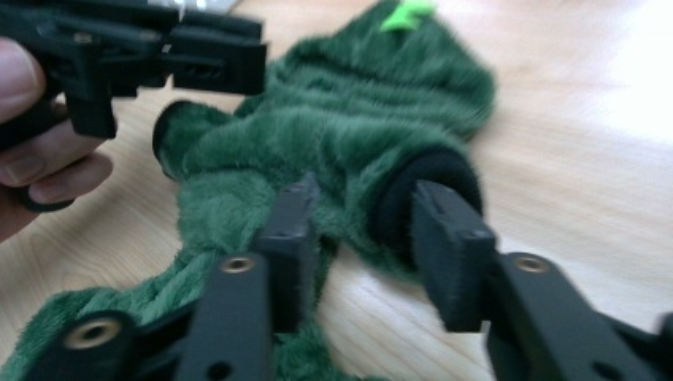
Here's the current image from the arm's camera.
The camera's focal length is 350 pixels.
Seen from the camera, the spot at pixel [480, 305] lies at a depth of 7.3 centimetres.
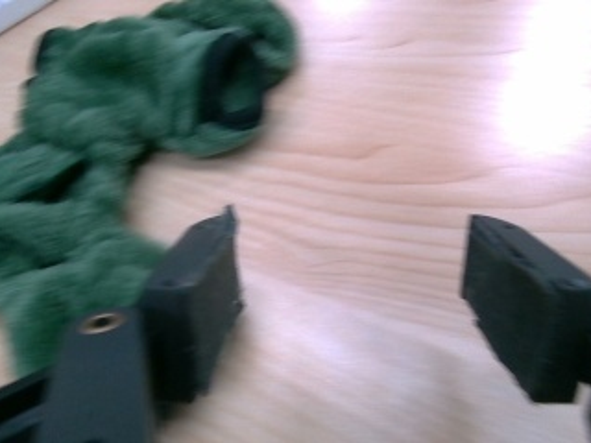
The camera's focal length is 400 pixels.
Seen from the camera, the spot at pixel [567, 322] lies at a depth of 6.4 centimetres.
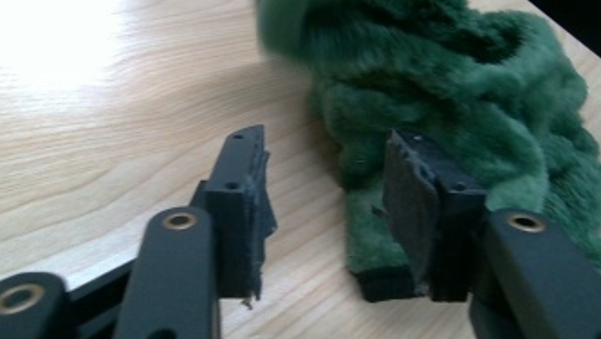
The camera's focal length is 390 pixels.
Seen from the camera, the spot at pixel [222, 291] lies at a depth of 8.1 centimetres.
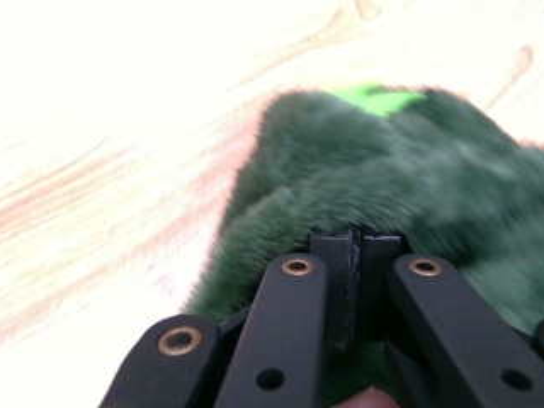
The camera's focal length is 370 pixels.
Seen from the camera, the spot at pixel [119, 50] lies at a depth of 14.4 centimetres.
